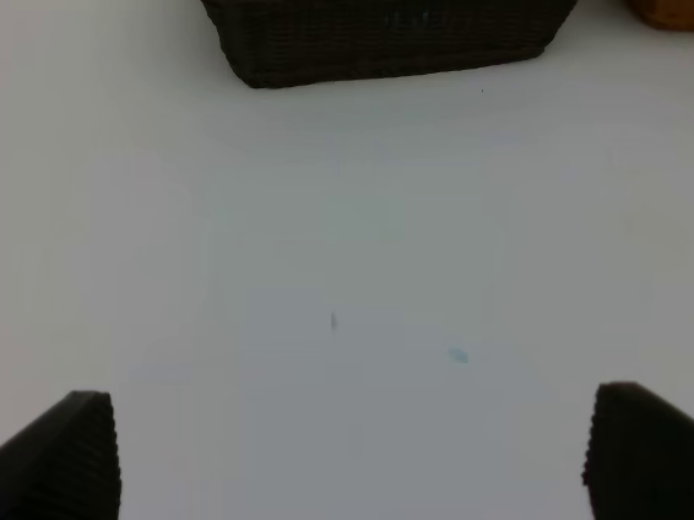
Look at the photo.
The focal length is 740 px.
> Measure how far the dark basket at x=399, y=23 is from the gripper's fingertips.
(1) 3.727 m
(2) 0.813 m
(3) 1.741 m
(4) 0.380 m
4
